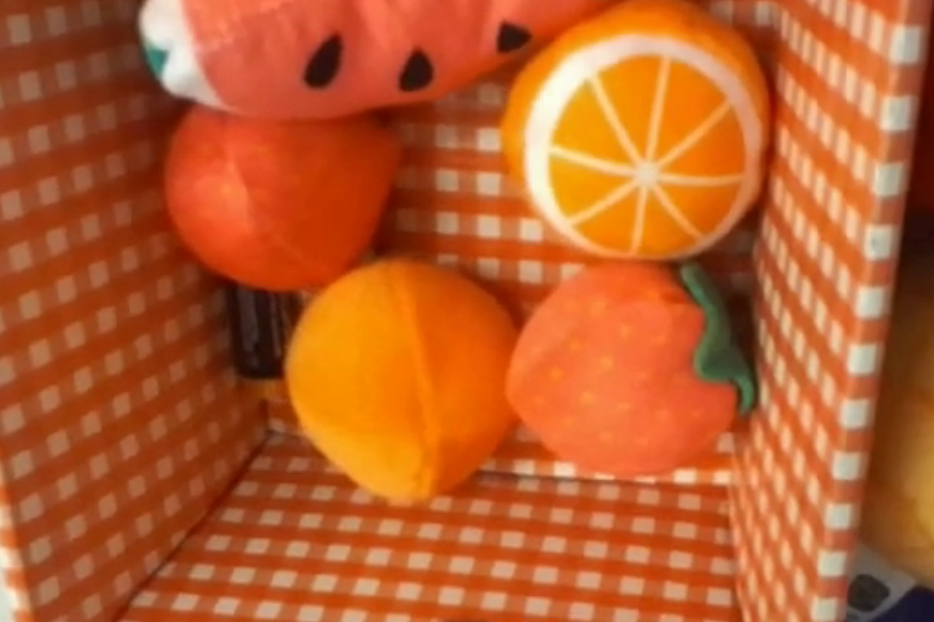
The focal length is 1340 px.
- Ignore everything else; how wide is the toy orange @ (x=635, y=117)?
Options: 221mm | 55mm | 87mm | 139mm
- 55mm
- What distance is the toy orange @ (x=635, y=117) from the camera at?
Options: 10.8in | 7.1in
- 10.8in
